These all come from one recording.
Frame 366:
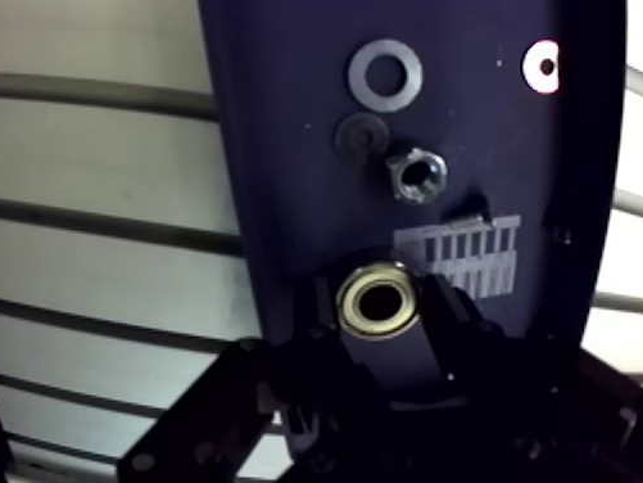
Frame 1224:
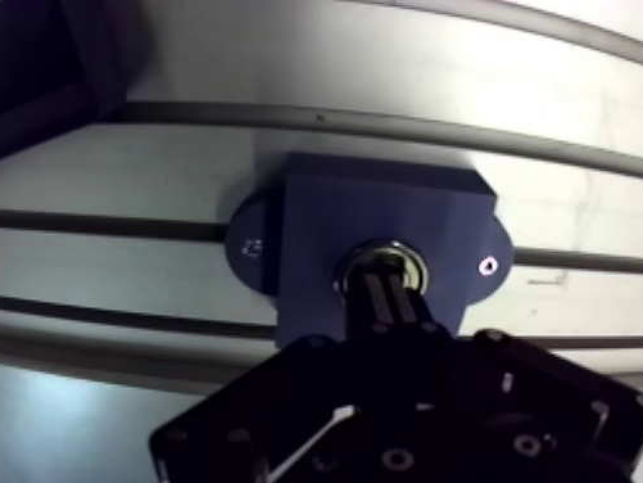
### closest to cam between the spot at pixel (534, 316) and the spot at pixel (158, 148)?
The spot at pixel (158, 148).

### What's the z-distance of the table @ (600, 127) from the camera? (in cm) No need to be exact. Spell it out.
Eighteen centimetres.

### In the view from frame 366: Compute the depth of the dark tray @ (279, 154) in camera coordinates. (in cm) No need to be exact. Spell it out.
Sixteen centimetres.

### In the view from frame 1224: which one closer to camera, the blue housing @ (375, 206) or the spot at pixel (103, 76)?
The spot at pixel (103, 76).

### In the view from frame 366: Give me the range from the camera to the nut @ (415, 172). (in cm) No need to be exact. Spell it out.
Sixteen centimetres.

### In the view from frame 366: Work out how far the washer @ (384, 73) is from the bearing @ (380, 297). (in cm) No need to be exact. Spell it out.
Eight centimetres.

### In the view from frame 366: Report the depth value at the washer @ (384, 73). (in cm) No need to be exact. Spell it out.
Fifteen centimetres.

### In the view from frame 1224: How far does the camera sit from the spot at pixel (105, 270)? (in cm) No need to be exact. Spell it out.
Twenty-one centimetres.

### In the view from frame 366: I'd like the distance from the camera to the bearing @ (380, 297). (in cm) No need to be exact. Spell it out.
Eighteen centimetres.

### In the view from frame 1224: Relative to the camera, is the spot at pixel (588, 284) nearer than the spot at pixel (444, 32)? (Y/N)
N.

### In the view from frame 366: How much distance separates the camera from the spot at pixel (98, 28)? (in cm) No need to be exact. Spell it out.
Fourteen centimetres.

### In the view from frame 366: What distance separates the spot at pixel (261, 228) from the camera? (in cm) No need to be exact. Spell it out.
Sixteen centimetres.

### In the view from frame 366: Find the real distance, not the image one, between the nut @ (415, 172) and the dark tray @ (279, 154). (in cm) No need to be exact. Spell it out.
Four centimetres.

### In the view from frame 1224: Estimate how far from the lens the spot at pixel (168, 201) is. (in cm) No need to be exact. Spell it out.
Nineteen centimetres.

